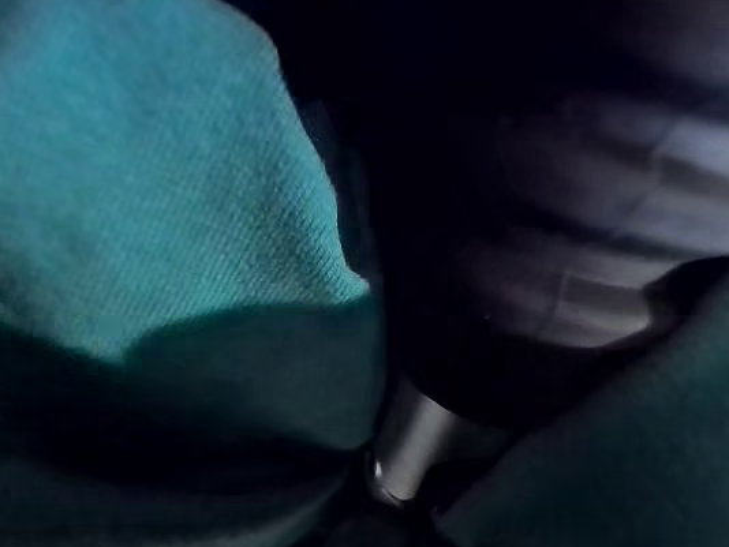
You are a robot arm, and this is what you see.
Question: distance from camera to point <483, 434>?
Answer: 6.7 cm

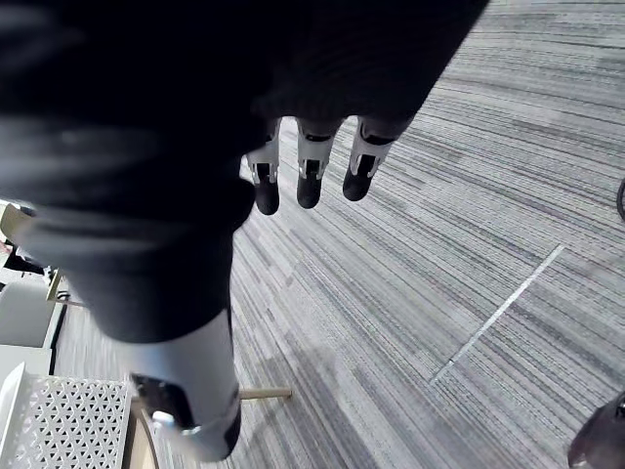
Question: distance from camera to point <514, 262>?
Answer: 48.5 cm

